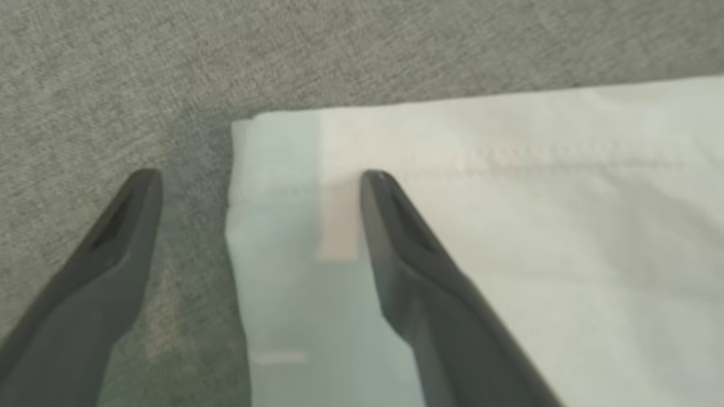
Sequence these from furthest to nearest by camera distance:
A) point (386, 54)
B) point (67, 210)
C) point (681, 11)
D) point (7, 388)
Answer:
point (681, 11)
point (386, 54)
point (67, 210)
point (7, 388)

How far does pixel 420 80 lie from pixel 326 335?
0.06 metres

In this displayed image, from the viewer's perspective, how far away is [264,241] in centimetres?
10.9

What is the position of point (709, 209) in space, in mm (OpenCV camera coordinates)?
(77, 1, 132)

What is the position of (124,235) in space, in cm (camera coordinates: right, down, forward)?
(-4.0, 0.6, 8.0)

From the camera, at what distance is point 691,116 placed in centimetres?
13.8

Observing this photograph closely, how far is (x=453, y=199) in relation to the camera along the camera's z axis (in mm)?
125

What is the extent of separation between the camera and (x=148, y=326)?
10.3 centimetres

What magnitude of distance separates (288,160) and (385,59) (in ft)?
0.11

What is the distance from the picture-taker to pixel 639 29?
0.14 meters

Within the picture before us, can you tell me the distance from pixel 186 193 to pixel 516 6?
9.4cm

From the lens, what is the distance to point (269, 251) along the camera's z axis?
0.360ft

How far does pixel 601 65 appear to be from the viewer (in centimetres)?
13.6

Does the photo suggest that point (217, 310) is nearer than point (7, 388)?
No

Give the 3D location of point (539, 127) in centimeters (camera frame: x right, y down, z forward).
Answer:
(4.1, -1.8, 12.9)

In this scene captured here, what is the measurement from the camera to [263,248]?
4.29 inches

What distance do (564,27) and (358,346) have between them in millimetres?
93

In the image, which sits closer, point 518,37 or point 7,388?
point 7,388

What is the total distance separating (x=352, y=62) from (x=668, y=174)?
0.08 m

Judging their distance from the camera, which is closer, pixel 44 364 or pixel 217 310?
pixel 44 364

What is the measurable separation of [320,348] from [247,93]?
5.9cm

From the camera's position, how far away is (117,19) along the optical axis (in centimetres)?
10.8

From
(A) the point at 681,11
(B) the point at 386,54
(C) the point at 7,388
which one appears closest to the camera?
(C) the point at 7,388
